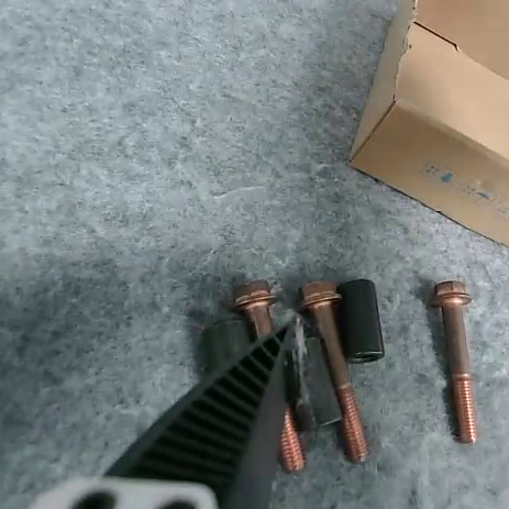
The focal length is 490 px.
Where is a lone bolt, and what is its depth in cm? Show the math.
Location: (456, 357)
Edges: (450, 282), (460, 441)
Size in the image = √((460 − 450)² + (441 − 282)²) = 159 px
True size ≈ 7.1 cm
Distance from the camera = focal length × true size / size in the image = 490 × 7.1 / 159 = 21.9 cm
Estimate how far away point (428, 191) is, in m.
0.26
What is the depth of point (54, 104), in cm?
20.8
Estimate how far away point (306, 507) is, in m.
0.18
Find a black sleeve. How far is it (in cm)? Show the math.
Location: (360, 320)
Edges: (353, 279), (364, 362)
Size in the image = √((364 − 353)² + (362 − 279)²) = 84 px
True size ≈ 3.6 cm
Distance from the camera = focal length × true size / size in the image = 490 × 3.6 / 84 = 21.0 cm
